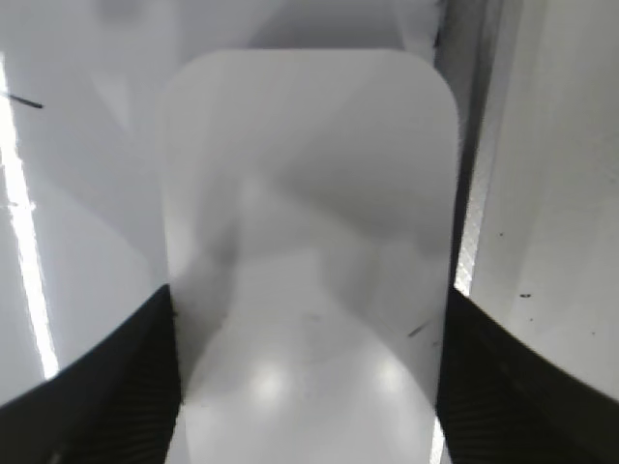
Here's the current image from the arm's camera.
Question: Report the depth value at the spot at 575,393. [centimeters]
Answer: Roughly 7.2cm from the viewpoint.

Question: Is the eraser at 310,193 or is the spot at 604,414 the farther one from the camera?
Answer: The eraser at 310,193 is further away.

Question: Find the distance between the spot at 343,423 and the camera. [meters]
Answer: The depth is 0.114m.

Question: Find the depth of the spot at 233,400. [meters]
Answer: The camera is 0.112m from the spot at 233,400.

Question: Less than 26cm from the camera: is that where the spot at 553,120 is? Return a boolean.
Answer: True

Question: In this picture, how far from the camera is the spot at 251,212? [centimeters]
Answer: Maybe 9.8cm.

